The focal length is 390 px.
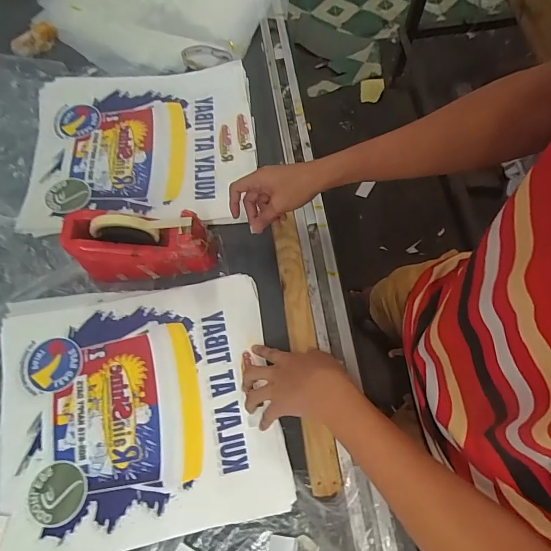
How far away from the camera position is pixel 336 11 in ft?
6.700

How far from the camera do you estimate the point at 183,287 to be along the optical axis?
609 millimetres

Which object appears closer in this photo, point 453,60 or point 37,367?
point 37,367

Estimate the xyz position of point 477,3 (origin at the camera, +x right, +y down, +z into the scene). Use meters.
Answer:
(0.981, -1.319, 1.896)

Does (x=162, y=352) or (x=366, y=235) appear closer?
(x=162, y=352)

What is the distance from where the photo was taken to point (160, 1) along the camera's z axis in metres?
0.890

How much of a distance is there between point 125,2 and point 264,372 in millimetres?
890

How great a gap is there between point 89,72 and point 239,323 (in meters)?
0.641

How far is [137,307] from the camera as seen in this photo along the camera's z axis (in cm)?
59.6

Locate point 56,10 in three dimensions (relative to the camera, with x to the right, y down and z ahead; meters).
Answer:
(-0.525, -0.635, 0.936)

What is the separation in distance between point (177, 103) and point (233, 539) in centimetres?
72.3

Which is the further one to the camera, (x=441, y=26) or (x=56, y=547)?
(x=441, y=26)

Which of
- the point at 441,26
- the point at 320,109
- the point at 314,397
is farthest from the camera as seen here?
the point at 320,109

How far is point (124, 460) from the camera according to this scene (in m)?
0.521

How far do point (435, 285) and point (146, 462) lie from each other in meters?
0.471

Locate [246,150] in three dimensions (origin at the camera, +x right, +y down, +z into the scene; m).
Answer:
(-0.051, -0.223, 0.694)

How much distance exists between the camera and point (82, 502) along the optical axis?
0.502 meters

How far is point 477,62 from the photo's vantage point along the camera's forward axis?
5.634ft

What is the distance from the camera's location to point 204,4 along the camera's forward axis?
846mm

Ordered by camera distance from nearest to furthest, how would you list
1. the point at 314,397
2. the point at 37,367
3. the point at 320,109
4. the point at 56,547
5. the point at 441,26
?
the point at 314,397 < the point at 56,547 < the point at 37,367 < the point at 441,26 < the point at 320,109

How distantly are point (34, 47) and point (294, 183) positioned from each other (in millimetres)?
726

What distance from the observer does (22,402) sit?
1.812ft

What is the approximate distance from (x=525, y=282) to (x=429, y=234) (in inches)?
51.01
